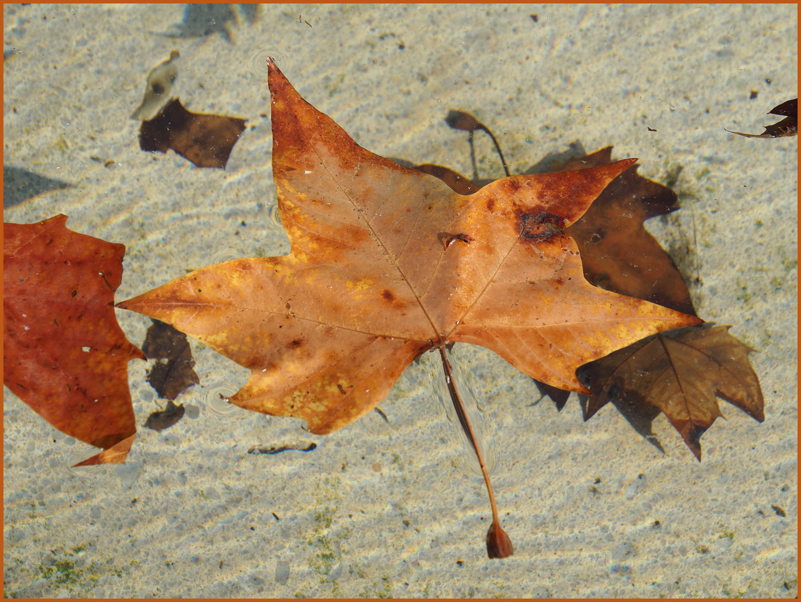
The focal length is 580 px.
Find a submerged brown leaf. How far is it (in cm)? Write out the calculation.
Pixel: (679, 379)
Edges: (578, 374), (758, 382)
Span in the image = sqrt((758 - 578)^2 + (382 - 374)^2) = 180 px
Real span: about 6.0 cm
Distance from the camera = focal length * real span / span in the image = 580 * 6.0 / 180 = 19.3 cm
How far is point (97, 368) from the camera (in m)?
0.19
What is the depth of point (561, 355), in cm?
16.3
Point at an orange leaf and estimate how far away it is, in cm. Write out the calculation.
Pixel: (398, 278)
Edges: (121, 302), (694, 319)
Span in the image = sqrt((694 - 121)^2 + (319 - 302)^2) = 573 px
Real span: about 15.7 cm
Distance from the camera = focal length * real span / span in the image = 580 * 15.7 / 573 = 15.9 cm
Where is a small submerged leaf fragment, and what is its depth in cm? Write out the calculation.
Pixel: (192, 134)
Edges: (140, 128), (238, 139)
Span in the image = sqrt((238 - 140)^2 + (139 - 128)^2) = 99 px
Real span: about 3.4 cm
Distance from the camera = focal length * real span / span in the image = 580 * 3.4 / 99 = 19.9 cm
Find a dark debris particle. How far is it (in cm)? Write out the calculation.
Pixel: (280, 449)
Edges: (247, 451), (316, 447)
Span in the image = sqrt((316 - 247)^2 + (451 - 447)^2) = 69 px
Real span: about 2.4 cm
Distance from the camera = focal length * real span / span in the image = 580 * 2.4 / 69 = 20.2 cm
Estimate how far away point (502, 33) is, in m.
0.20
